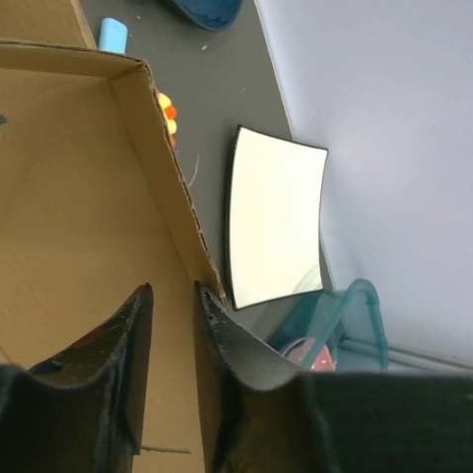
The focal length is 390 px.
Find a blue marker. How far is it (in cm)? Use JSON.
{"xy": [113, 36], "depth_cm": 32.3}
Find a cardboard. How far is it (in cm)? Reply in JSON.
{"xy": [12, 236], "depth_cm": 22.2}
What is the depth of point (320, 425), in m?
0.034
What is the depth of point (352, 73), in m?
0.486
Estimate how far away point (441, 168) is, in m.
0.485
